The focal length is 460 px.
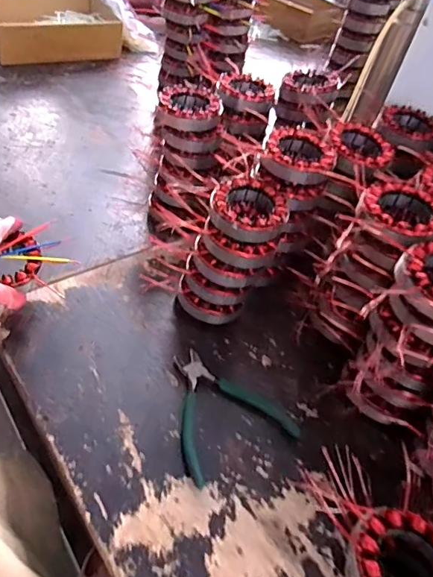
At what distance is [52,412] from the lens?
0.460 m

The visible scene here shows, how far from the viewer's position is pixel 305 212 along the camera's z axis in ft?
1.948

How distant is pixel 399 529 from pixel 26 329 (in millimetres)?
418

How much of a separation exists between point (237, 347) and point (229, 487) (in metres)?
0.171

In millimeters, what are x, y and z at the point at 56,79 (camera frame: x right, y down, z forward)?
(-373, -487, 993)

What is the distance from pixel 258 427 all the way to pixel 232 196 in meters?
0.264

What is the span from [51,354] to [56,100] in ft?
2.189

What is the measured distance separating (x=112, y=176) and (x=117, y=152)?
8.0 centimetres

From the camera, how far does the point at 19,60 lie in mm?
998

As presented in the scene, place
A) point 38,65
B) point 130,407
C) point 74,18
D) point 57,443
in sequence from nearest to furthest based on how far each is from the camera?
point 57,443 → point 130,407 → point 38,65 → point 74,18

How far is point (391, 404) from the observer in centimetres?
54.2

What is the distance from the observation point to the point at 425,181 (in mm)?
572

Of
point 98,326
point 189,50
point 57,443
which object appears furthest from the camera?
point 189,50

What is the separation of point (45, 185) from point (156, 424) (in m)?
0.454

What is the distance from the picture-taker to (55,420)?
456 mm

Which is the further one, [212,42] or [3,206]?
[212,42]

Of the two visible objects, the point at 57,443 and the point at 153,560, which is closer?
the point at 153,560

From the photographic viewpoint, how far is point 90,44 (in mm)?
1066

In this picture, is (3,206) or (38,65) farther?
(38,65)

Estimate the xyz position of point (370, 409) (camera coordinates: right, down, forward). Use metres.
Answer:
(0.163, 0.131, 0.544)

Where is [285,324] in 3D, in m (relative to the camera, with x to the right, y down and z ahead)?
(0.084, 0.045, 0.615)

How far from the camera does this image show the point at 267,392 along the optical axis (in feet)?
1.806

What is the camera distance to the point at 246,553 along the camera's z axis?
0.425 m
